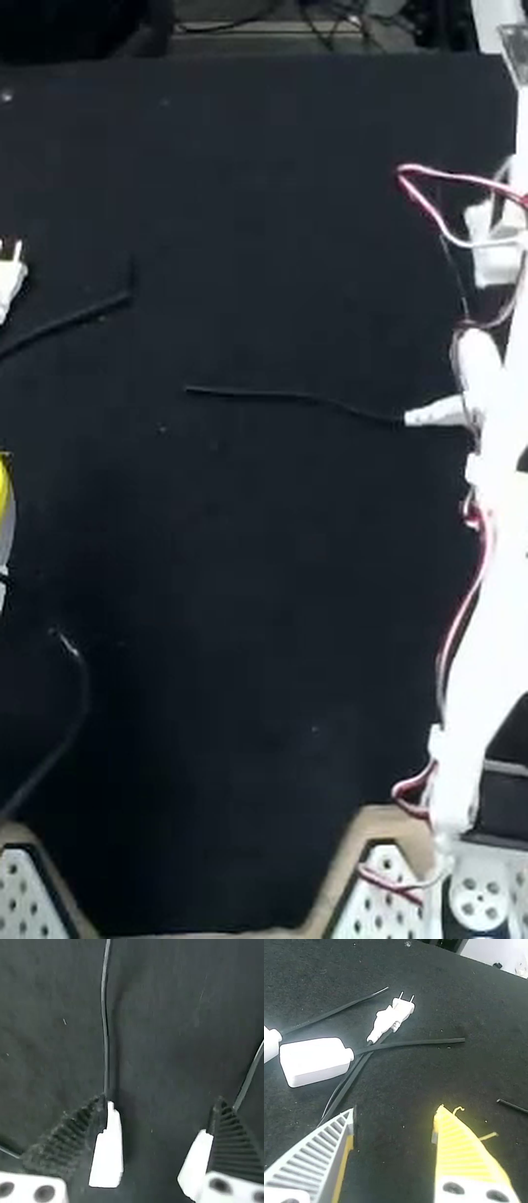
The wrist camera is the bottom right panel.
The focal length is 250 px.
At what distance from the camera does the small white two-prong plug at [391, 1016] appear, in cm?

25.0

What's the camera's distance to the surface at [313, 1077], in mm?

187

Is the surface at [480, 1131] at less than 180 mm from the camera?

no

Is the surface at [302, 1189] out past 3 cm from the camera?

yes

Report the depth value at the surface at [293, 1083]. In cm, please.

18.0

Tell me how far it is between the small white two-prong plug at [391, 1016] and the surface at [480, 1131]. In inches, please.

5.3

